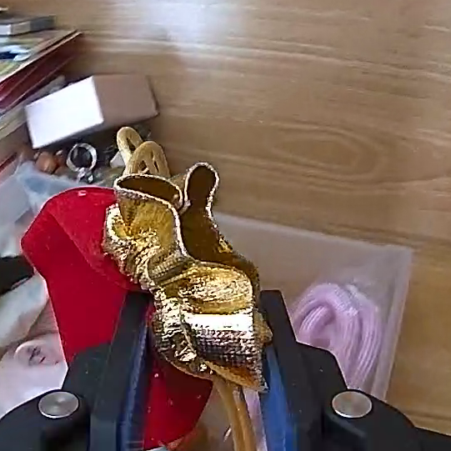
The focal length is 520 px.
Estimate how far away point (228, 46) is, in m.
0.362
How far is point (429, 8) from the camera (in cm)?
28.9
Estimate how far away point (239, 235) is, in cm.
28.0
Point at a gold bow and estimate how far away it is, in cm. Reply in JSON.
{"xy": [162, 238], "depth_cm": 10.6}
